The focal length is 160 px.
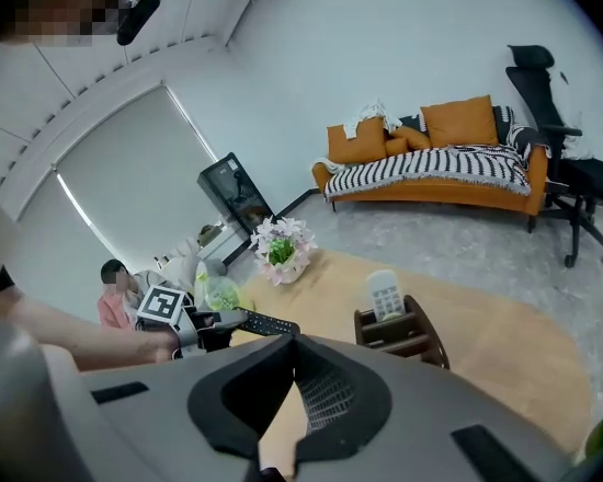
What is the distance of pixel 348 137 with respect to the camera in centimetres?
127.6

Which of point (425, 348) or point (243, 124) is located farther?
point (243, 124)

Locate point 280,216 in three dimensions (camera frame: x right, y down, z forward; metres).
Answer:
(-0.307, -0.359, 2.380)

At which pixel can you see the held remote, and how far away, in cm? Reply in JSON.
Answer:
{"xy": [263, 324], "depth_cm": 30.6}

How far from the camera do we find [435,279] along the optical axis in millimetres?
311

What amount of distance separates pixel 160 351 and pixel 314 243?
426mm

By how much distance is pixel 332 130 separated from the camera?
1369 millimetres

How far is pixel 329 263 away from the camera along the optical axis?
0.523m

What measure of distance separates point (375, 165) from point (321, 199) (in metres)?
1.059

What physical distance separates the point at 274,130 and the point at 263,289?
2312 mm

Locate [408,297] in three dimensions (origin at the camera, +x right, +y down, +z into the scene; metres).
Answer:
(0.179, 0.091, 0.242)

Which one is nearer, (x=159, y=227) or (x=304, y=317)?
(x=304, y=317)

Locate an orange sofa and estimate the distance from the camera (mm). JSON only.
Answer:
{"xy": [435, 192], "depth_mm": 855}

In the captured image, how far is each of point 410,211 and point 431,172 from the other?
1.368ft

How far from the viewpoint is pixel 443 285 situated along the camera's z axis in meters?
0.292

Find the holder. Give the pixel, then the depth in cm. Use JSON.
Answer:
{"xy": [406, 331], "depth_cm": 22.6}

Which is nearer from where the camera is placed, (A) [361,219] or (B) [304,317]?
(B) [304,317]

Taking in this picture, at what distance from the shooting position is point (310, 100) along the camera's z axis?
158.2 centimetres

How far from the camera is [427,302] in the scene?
28.6 cm

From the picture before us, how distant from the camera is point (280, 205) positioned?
2.377 metres
